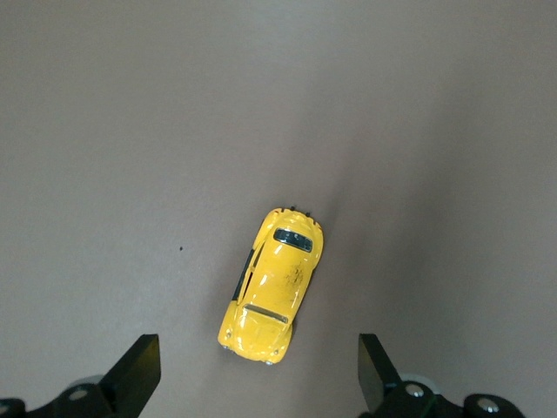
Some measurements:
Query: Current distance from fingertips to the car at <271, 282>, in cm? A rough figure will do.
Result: 6 centimeters
